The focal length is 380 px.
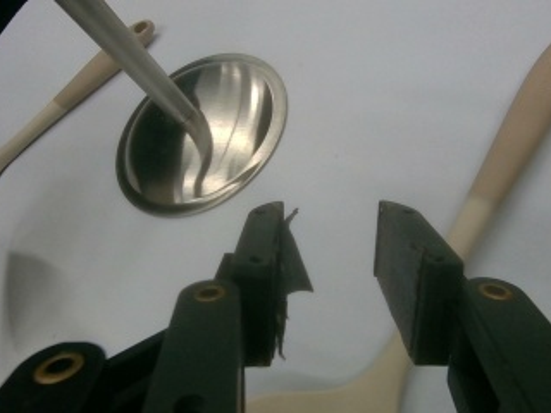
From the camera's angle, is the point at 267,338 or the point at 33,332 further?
the point at 33,332

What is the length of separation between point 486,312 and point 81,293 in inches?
11.08

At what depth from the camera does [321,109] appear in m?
0.257

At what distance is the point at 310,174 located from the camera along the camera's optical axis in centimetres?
24.0

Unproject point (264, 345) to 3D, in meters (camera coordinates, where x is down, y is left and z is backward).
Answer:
(0.028, 0.002, -0.077)

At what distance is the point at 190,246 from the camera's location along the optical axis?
0.255 metres

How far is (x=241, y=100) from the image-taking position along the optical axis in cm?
28.4

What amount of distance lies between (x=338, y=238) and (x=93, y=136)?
0.254 m

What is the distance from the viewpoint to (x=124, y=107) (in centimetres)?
34.7

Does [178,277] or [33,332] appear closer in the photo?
[178,277]

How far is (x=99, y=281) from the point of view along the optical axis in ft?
0.905

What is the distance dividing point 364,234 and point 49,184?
28.8 centimetres

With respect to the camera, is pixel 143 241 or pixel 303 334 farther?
pixel 143 241

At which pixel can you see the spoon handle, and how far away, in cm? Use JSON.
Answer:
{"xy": [526, 112], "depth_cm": 18.8}

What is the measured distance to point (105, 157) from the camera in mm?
329

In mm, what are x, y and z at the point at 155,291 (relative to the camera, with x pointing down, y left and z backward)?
(56, 79, -252)

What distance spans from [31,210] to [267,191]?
0.749 ft

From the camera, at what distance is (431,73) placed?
23.4 centimetres
